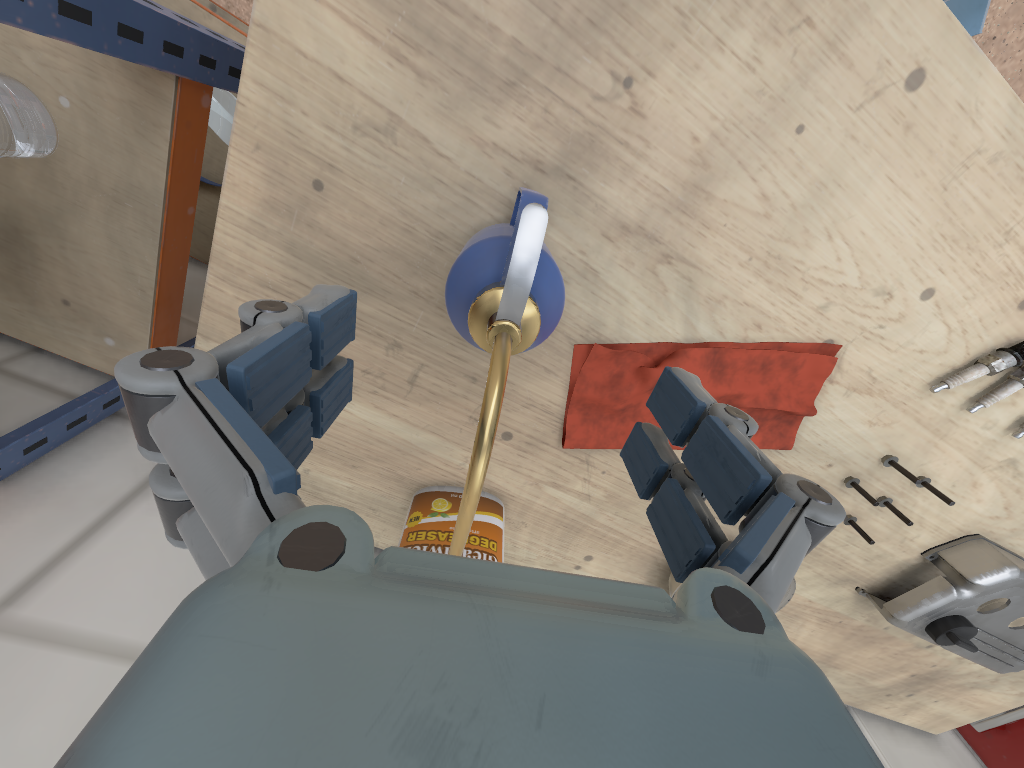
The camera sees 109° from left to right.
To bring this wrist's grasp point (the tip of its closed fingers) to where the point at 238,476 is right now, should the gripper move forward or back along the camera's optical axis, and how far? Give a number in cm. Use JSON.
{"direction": "back", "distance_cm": 9.3}

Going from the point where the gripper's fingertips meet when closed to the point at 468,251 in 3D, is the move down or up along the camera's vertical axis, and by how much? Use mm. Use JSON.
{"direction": "up", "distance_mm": 78}

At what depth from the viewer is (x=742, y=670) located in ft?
0.150

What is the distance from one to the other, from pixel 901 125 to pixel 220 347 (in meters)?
0.403

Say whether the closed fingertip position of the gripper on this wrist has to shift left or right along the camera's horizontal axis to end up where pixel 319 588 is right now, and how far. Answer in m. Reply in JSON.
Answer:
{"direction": "left", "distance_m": 0.019}

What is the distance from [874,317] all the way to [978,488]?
0.990 feet

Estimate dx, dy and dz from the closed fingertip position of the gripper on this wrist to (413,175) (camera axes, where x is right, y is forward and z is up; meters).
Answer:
(-0.067, 0.109, 0.147)

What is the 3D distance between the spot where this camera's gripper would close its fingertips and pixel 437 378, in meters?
0.202

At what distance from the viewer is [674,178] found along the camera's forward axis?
26.0cm

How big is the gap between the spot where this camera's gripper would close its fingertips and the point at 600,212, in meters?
0.189

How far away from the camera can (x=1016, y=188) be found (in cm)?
26.5

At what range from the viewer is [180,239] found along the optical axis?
0.396m

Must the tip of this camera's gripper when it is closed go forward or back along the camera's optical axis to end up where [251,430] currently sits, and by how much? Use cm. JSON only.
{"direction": "back", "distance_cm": 8.6}

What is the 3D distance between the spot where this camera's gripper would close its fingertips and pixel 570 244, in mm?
177

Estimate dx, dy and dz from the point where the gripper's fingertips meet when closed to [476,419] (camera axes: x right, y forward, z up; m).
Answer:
(-0.033, 0.214, -0.036)

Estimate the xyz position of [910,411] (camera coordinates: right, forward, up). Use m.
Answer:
(0.397, 0.362, -0.027)

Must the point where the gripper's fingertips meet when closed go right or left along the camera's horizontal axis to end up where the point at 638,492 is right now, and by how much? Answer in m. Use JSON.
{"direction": "right", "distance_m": 0.054}

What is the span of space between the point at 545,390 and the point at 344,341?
0.239 m

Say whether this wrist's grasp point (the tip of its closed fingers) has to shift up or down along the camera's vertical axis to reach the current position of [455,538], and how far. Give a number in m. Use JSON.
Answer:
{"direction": "down", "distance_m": 0.073}

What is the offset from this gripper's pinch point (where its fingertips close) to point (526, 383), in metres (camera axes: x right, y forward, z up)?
(0.016, 0.194, 0.000)
